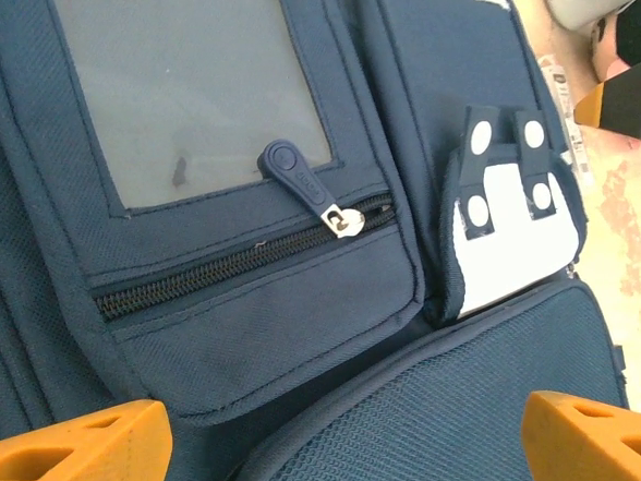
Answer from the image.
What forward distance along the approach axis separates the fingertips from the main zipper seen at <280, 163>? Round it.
Roughly 7 cm ahead of the tips.
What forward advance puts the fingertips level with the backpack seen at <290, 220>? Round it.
7 cm ahead.
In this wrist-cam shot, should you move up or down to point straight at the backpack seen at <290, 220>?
Up, toward the backpack seen at <290, 220>.
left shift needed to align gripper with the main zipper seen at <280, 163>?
Yes
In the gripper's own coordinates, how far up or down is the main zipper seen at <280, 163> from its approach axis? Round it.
You'd move 4 cm up.
